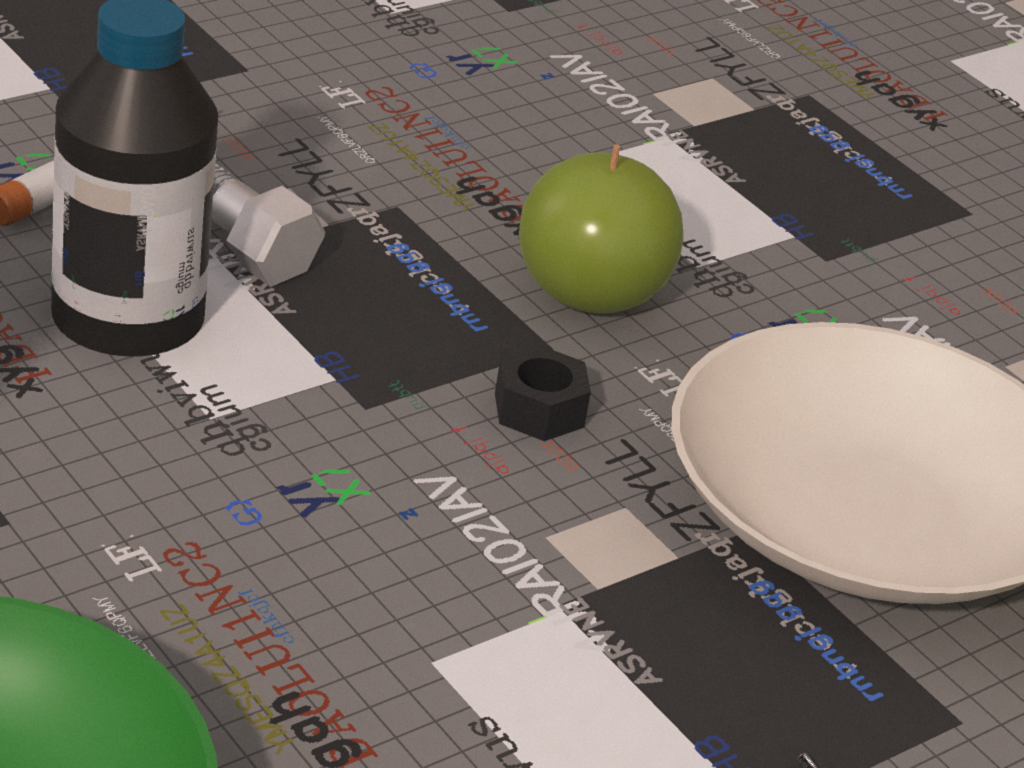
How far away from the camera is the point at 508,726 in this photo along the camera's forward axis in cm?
78.1

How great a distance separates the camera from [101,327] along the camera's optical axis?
0.903 metres

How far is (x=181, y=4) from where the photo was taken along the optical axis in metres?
1.129

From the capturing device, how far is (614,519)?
0.871 metres

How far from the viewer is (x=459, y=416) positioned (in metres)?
0.907

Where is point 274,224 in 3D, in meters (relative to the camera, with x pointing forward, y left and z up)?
(0.940, 0.091, 0.061)

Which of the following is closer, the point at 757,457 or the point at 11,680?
the point at 11,680

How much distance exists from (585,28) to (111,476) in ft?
1.332

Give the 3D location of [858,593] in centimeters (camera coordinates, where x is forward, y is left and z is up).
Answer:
(82.3, -11.6, -7.0)

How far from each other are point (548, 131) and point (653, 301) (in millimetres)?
130

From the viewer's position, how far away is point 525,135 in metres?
1.075

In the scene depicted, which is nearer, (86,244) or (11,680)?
(11,680)

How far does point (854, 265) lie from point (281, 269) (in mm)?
243

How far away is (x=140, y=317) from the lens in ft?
2.953

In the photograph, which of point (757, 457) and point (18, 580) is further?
point (757, 457)

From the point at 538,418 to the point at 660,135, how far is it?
236mm

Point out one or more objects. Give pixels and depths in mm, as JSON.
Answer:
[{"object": "bolt", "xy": [266, 228], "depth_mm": 941}, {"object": "bottle", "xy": [133, 188], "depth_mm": 866}]

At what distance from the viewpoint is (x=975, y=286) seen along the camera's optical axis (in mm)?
1024
